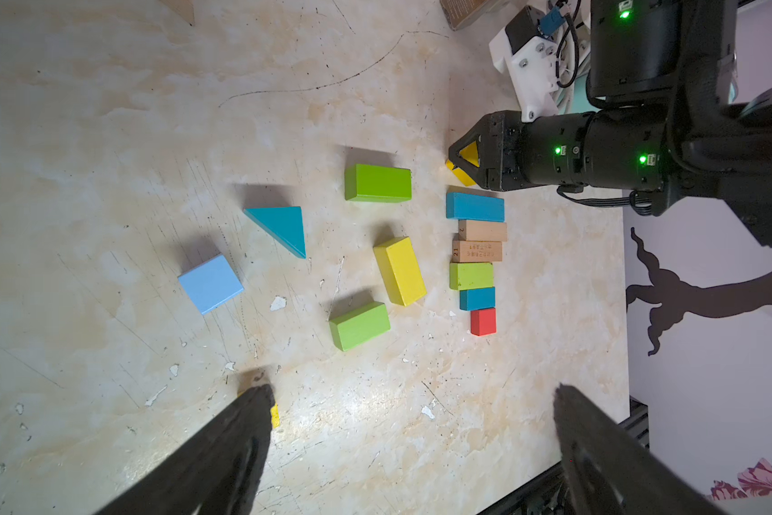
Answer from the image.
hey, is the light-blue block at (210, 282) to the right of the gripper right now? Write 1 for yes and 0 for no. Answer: 0
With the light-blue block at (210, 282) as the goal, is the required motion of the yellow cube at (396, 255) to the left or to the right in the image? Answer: left
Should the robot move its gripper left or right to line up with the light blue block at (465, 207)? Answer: right
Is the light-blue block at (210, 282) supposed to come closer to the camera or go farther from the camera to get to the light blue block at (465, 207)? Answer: farther
